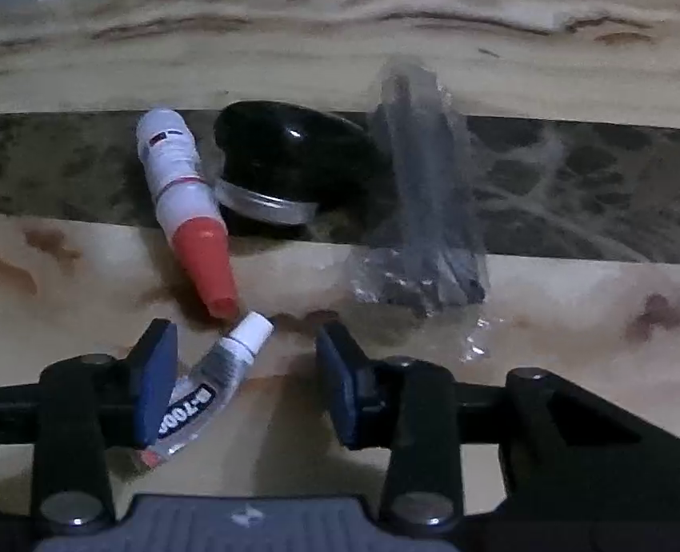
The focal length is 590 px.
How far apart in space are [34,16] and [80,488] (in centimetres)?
61.8

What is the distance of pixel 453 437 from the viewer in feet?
0.257

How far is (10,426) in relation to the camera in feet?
0.270

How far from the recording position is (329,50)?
362mm

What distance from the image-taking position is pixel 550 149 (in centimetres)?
25.7

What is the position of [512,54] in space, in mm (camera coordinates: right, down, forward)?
(109, -132, 339)

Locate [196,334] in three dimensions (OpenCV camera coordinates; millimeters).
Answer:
(-46, 20, 190)

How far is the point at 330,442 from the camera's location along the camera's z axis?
0.159m

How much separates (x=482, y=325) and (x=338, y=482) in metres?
0.069

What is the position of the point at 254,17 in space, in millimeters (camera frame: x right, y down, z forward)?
(-63, -198, 425)

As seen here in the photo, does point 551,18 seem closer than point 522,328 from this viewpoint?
No

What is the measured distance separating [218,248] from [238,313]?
23 millimetres

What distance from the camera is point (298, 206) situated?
8.20 inches

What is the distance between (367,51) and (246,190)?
0.618 feet

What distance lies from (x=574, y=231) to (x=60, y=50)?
0.409 metres

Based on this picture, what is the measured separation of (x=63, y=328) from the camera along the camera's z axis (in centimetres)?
19.4

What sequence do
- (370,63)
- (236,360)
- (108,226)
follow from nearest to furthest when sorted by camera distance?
(236,360), (108,226), (370,63)

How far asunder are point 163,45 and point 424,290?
32.1cm

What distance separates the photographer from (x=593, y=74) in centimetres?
31.3

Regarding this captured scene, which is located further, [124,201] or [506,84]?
[506,84]

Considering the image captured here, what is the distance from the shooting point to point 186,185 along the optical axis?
0.214 metres

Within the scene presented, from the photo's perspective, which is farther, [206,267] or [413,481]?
[206,267]

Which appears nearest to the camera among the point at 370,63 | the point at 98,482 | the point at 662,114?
the point at 98,482
